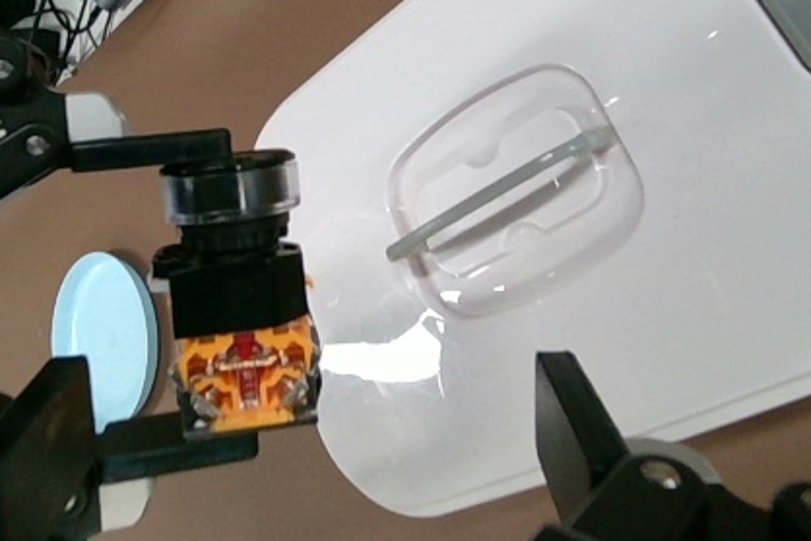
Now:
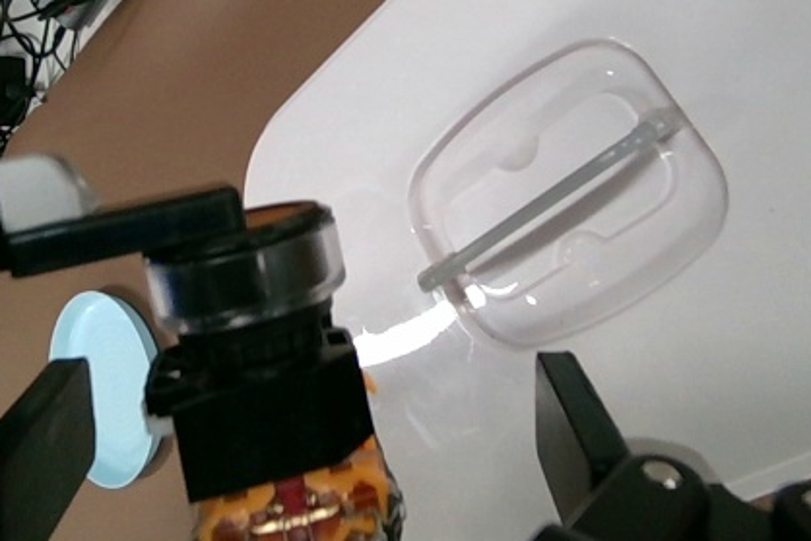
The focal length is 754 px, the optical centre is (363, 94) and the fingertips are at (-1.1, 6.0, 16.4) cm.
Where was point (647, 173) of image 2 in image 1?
[581, 179]
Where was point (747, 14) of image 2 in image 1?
[674, 55]
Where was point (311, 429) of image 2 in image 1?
[262, 299]
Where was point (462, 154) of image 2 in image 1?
[437, 150]
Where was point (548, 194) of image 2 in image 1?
[497, 184]
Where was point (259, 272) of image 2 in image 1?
[238, 188]
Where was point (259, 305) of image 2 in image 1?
[235, 210]
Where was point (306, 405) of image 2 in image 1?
[261, 283]
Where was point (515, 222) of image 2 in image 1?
[468, 205]
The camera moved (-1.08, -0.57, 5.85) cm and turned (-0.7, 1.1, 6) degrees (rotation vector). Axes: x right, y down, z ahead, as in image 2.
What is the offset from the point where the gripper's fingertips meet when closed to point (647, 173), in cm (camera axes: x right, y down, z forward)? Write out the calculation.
In image 1: (581, 179)
Lens distortion: small
Without the rotation = (581, 179) rotated by (0.7, -1.1, -6) degrees = (572, 147)
Disparity in x = 572 − 647 = -75 px
Pixels from centre = 572 − 363 = 209 px
Depth = (focal length × move right − pixels from centre × move ahead) / disparity = (754 × (-1.08) − 209 × 5.85) / (-75) = (-814.32 − 1222.65) / (-75) = -2036.97 / (-75) = 27.2 cm
Right of the camera = (x − centre x) × depth / focal length = (647 − 363) × 27.2 / 754 = 10.2 cm
Down from the camera = (y − centre y) × depth / focal length = (173 − 94) × 27.2 / 754 = 2.8 cm
From the fingertips = (right, down, depth) − fingertips = (10.2, 2.8, 27.2) − (-1.1, 6.0, 16.4) = (11.3, -3.2, 10.8) cm
Is that point where the fingertips would close? no
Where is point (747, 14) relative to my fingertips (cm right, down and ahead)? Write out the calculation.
In image 1: (674, 55)
Lens distortion: small
Without the rotation = (674, 55) rotated by (0.7, -1.1, -6) degrees = (651, 15)
Disparity in x = 651 − 747 = -96 px
Pixels from centre = 651 − 363 = 288 px
Depth = (focal length × move right − pixels from centre × move ahead) / disparity = (754 × (-1.08) − 288 × 5.85) / (-96) = (-814.32 − 1684.8) / (-96) = -2499.12 / (-96) = 26.0 cm
Right of the camera = (x − centre x) × depth / focal length = (747 − 363) × 26.0 / 754 = 13.2 cm
Down from the camera = (y − centre y) × depth / focal length = (14 − 94) × 26.0 / 754 = -2.8 cm
From the fingertips = (right, down, depth) − fingertips = (13.2, -2.8, 26.0) − (-1.1, 6.0, 16.4) = (14.3, -8.8, 9.6) cm
Is that point where the fingertips would close? no
